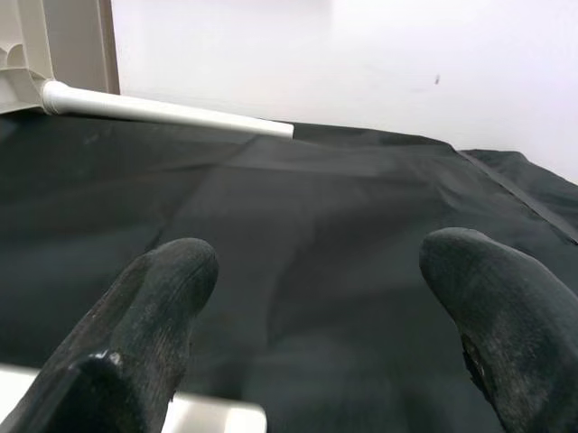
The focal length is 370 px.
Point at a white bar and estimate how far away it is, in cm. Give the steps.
Pixel: (60, 99)
Endpoints: (42, 95), (291, 136)
Span in the image = √((291 - 42)² + (136 - 95)²) = 252 px
Physical span ≈ 36.1 cm
Distance from the camera = focal length · physical span / span in the image = 370 · 36.1 / 252 = 53.0 cm
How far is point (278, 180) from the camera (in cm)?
33.2
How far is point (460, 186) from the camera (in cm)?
39.2
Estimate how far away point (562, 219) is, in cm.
35.9
